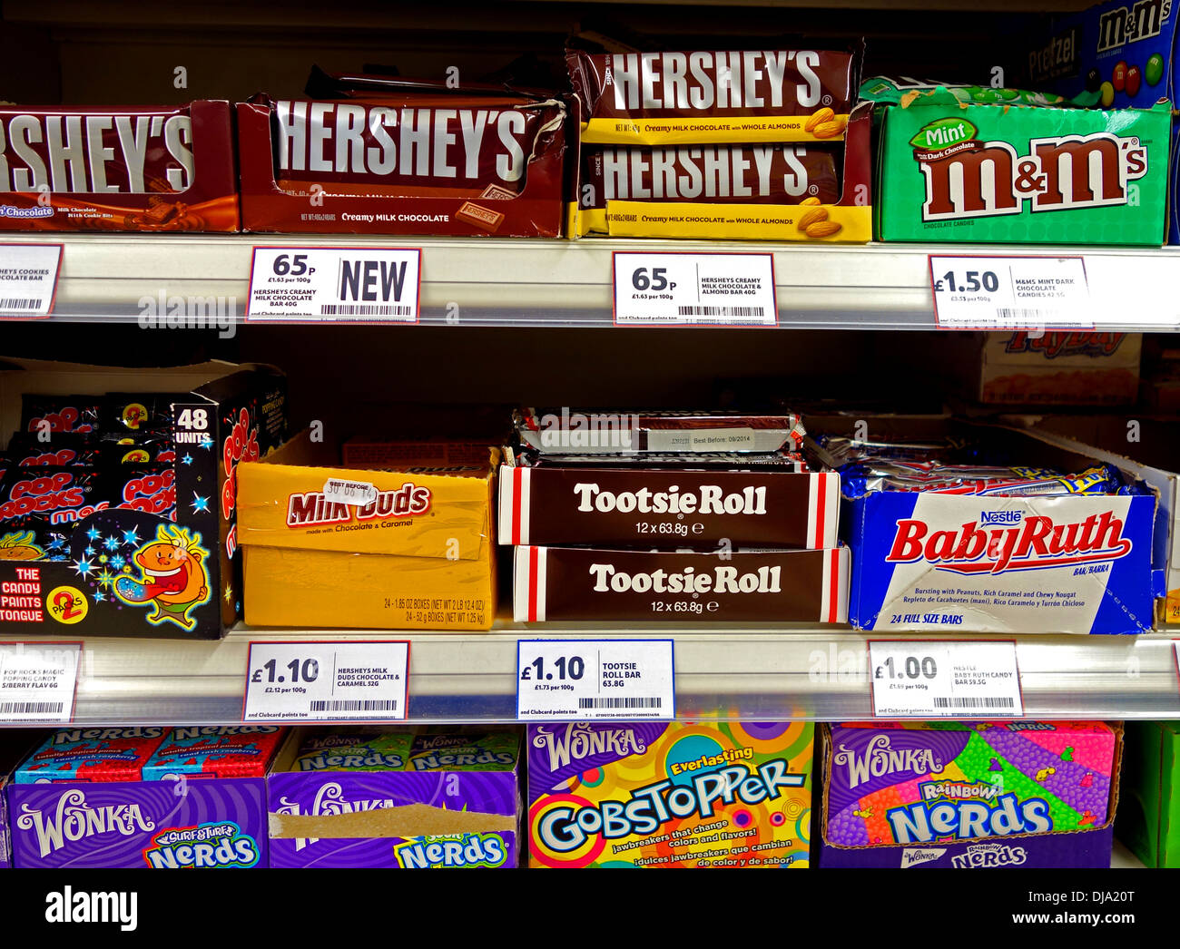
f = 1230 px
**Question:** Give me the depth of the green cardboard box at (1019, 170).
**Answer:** 0.62 m

